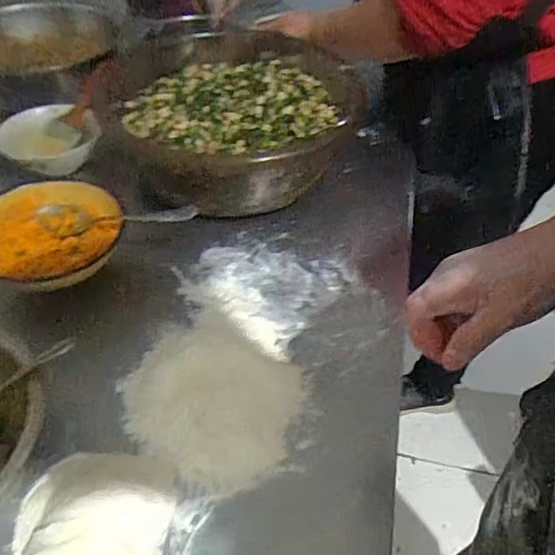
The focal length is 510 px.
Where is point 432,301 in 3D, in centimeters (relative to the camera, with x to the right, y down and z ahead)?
(10.8, 1.7, 35.4)

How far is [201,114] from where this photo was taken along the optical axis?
0.659 meters

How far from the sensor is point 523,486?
0.299m

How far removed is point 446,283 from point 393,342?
0.693 feet

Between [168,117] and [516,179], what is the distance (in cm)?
58.5

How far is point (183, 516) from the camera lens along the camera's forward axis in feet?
1.415

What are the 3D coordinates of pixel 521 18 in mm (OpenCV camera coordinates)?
(332, -352, 695)

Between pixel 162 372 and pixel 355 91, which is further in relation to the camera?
pixel 355 91

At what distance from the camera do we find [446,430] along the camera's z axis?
1235 millimetres

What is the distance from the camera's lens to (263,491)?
0.453 meters

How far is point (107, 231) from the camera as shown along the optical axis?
1.942ft

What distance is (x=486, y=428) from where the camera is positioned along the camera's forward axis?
4.020 feet

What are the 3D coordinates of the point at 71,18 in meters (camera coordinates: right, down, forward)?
(-0.350, -0.441, 0.867)

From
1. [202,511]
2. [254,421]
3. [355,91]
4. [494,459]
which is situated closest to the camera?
[202,511]

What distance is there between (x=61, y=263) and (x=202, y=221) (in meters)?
0.191

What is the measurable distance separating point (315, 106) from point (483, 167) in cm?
30.7

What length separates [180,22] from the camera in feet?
2.865

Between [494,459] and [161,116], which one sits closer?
[161,116]

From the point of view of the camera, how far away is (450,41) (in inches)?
25.30

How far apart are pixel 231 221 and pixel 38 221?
9.17 inches

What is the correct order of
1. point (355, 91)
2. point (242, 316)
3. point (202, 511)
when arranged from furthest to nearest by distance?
point (355, 91) > point (242, 316) > point (202, 511)

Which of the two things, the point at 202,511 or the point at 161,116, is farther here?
the point at 161,116

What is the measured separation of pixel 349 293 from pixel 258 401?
0.181 meters
